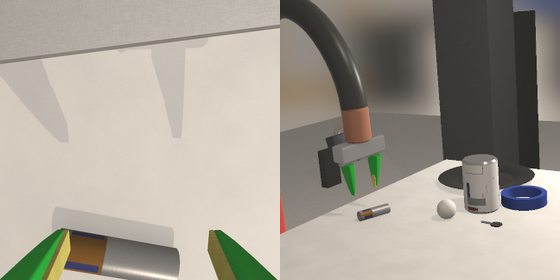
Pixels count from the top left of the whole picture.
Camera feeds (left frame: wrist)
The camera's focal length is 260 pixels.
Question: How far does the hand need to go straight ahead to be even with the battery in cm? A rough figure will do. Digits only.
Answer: 3

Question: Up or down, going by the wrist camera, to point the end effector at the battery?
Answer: down

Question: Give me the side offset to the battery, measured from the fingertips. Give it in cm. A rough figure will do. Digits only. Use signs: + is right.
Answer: -1

